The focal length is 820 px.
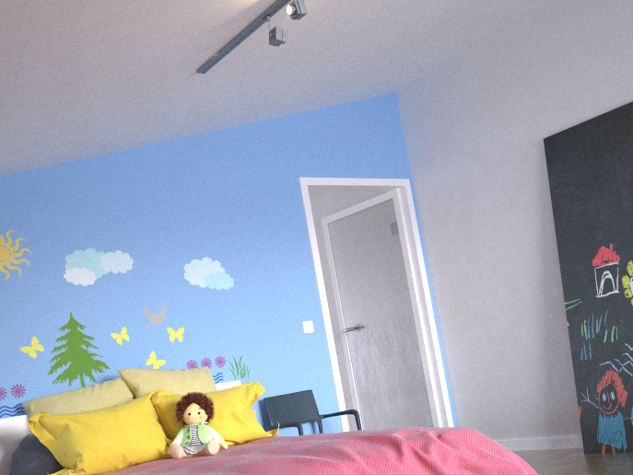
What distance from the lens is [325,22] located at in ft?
12.9

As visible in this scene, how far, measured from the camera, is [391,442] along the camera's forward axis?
3.09m

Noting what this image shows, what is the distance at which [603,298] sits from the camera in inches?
190

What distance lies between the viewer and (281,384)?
525cm

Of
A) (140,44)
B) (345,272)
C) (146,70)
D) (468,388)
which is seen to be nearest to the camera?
(140,44)

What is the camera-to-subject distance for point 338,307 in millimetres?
6867

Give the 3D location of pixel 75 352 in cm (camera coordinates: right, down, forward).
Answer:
(-134, 64, 453)

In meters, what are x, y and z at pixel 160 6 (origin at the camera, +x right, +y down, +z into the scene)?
(-0.55, -0.81, 2.99)

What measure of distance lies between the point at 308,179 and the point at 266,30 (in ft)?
6.94

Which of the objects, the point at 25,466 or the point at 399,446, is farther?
the point at 25,466

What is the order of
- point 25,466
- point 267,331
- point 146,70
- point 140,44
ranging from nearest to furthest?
1. point 140,44
2. point 146,70
3. point 25,466
4. point 267,331

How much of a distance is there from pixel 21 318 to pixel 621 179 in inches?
137

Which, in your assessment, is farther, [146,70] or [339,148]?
[339,148]

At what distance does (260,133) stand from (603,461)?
3036 millimetres

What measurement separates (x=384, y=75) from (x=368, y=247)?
4.91 feet

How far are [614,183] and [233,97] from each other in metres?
2.28

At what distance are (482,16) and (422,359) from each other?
99.9 inches

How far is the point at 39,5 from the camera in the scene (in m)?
2.62

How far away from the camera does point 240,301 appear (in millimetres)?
5219

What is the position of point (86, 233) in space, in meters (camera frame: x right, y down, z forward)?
(-1.32, -0.02, 4.75)

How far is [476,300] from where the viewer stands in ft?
19.2

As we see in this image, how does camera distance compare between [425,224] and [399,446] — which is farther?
[425,224]

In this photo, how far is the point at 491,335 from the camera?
5.74 m
